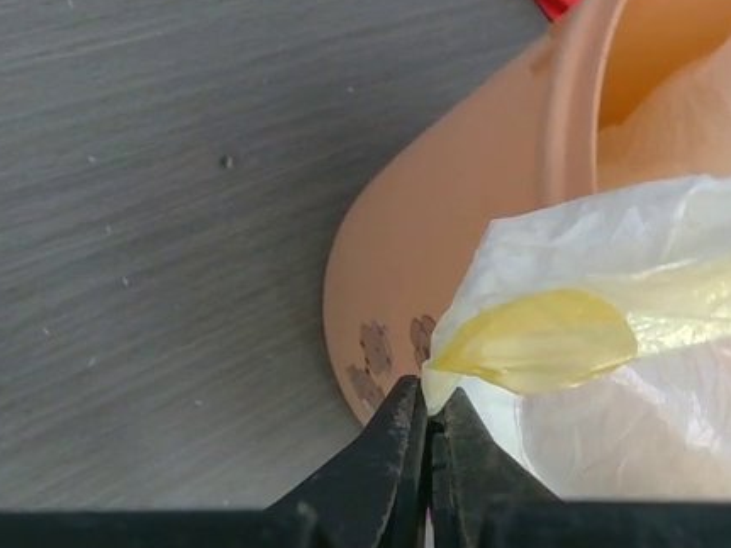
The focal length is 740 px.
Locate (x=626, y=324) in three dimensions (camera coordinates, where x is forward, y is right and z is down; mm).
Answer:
(124, 46, 9)

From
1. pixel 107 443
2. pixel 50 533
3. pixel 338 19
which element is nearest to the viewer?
pixel 50 533

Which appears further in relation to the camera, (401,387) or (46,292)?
(46,292)

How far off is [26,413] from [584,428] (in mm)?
263

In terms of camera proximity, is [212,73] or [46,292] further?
[212,73]

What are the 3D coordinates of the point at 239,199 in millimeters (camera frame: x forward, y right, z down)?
(412, -67, -40)

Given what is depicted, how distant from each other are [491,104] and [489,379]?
15.1 centimetres

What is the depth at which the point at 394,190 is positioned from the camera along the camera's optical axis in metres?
0.328

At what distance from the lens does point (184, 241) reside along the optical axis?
395 mm

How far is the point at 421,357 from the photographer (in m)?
0.293

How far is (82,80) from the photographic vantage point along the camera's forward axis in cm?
39.0

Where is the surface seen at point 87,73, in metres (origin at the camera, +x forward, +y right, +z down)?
(0.391, -0.140, -0.101)

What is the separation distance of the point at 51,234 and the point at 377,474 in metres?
0.319

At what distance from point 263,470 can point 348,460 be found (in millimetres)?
305

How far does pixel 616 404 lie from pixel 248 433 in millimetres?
233

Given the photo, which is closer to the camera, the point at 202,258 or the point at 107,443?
the point at 107,443

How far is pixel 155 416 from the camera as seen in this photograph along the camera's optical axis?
373mm

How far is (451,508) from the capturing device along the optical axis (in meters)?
0.082

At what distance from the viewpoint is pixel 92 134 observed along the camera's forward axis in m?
0.387

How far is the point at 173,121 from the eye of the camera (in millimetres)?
405

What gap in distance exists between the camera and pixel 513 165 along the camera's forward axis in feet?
0.752

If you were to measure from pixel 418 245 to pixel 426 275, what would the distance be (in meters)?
0.015

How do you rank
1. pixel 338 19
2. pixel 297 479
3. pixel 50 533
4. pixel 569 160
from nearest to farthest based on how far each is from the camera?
1. pixel 50 533
2. pixel 569 160
3. pixel 297 479
4. pixel 338 19
